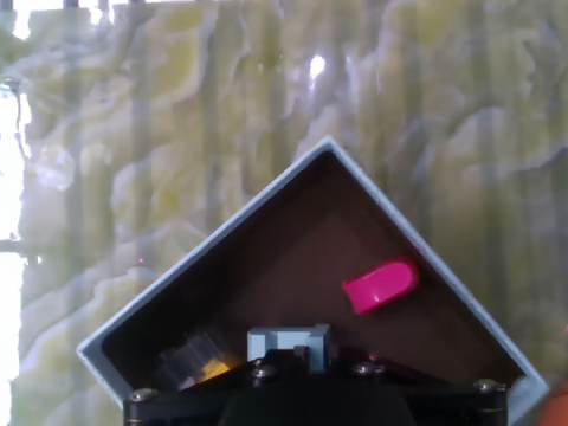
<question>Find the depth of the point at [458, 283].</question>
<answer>229 millimetres.</answer>
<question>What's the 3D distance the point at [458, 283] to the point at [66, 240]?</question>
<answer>220 millimetres.</answer>
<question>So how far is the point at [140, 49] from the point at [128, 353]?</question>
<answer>173 millimetres.</answer>
